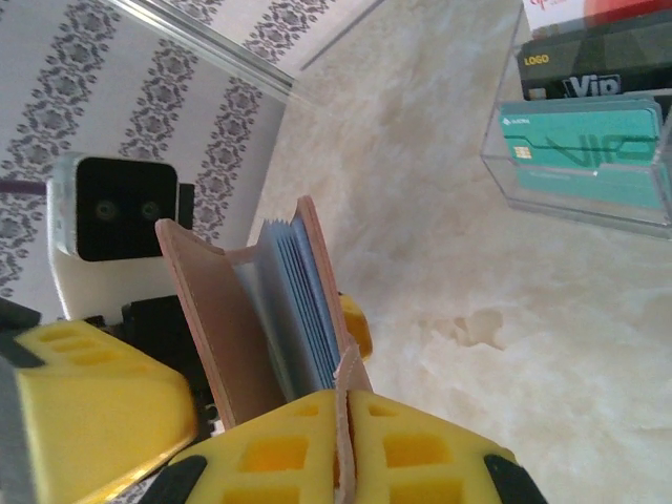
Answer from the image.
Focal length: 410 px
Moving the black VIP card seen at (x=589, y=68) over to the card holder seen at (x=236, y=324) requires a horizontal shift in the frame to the left.
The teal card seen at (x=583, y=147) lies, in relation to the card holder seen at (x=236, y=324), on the right side of it in the image.
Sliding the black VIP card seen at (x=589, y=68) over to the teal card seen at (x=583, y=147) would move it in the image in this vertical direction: down.
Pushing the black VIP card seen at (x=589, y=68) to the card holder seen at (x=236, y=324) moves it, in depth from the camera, closer
